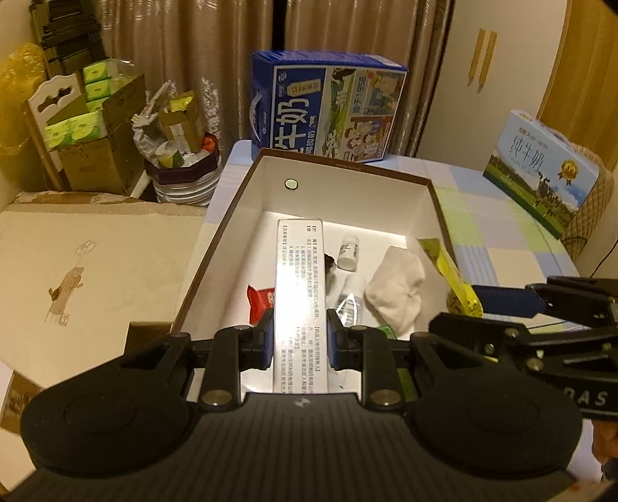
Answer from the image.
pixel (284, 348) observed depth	4.7 inches
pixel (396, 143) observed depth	56.5 inches
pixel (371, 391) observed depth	2.4 inches
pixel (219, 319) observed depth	12.5 inches
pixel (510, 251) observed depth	18.1 inches
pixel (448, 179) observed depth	23.7 inches
